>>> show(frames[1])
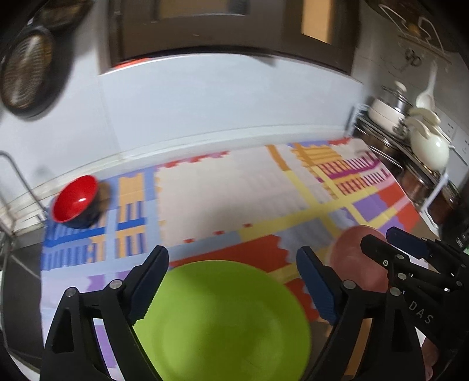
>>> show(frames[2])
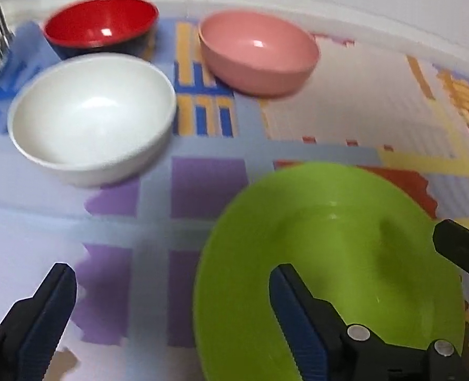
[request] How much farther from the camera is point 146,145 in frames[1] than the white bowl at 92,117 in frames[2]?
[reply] 97 millimetres
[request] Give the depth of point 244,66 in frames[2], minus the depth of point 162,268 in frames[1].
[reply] 168 millimetres
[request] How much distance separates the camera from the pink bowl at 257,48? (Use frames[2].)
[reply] 345 millimetres
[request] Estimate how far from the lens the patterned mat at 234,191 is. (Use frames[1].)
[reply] 343 millimetres
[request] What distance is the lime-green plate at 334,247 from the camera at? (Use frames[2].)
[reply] 230 millimetres
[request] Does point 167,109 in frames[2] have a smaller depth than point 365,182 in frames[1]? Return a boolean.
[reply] true
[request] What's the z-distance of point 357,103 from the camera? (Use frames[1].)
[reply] 444 millimetres
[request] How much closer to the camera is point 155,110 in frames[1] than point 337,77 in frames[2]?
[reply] 65 millimetres
